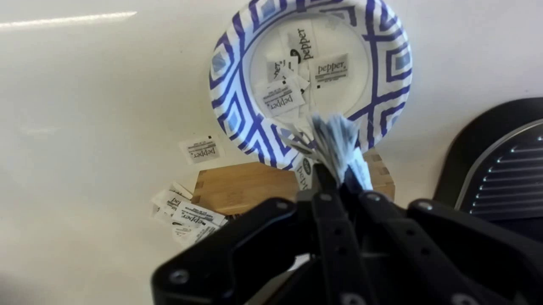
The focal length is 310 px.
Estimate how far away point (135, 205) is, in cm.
33.8
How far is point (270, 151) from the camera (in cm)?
26.8
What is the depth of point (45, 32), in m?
0.232
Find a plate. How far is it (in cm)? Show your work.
Position in the image: (355, 28)
Edge pixels: (209, 84), (410, 84)
Size in pixels = 410 - 209 = 201 px
Physical size ~ 14.8 cm
Depth = focal length * physical size / size in pixels = 310 * 14.8 / 201 = 22.8 cm
